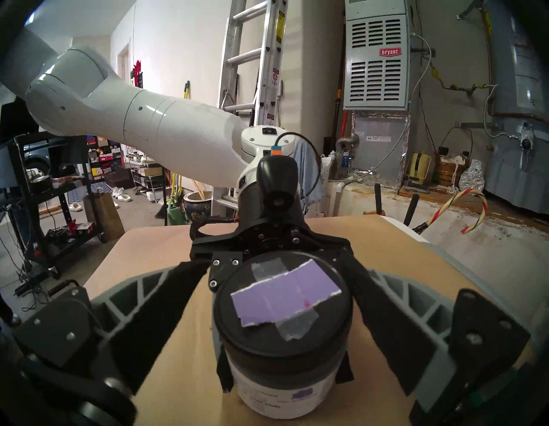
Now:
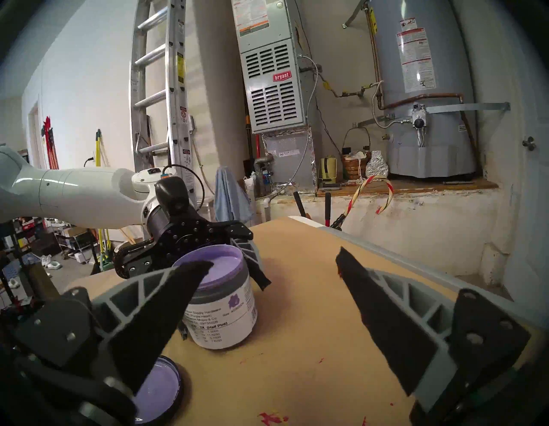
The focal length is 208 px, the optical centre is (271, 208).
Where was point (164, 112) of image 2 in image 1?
[254, 72]
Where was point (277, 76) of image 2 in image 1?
[384, 50]
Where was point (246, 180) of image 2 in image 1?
[324, 159]
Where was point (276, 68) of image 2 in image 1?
[385, 42]
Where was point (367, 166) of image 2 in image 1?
[463, 175]
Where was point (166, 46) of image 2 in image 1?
[268, 2]
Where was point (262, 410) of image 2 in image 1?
out of view
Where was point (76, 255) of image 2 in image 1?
[148, 193]
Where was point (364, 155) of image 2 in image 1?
[462, 162]
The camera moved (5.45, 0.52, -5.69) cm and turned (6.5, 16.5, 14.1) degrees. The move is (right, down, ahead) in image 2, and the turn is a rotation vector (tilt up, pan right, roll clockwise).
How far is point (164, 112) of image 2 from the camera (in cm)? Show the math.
In image 1: (254, 72)
Lens distortion: too large to triangulate
Estimated depth ≈ 148.8 cm
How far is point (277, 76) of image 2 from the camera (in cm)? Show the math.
In image 1: (384, 50)
Lens distortion: too large to triangulate
Estimated depth ≈ 119.4 cm
